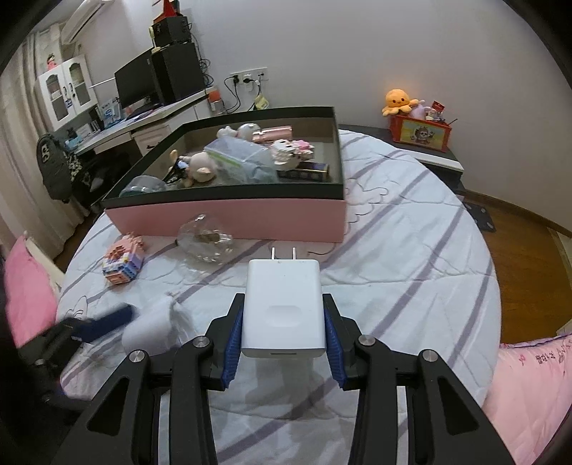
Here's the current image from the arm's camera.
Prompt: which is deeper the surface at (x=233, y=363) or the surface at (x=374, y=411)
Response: The surface at (x=233, y=363).

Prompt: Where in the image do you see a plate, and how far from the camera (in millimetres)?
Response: No plate in view.

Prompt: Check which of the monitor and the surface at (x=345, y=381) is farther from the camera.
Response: The monitor.

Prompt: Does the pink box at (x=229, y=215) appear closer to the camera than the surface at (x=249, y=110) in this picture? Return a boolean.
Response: True

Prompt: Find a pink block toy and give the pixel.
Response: (x=123, y=259)

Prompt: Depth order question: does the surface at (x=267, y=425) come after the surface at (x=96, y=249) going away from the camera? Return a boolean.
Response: False

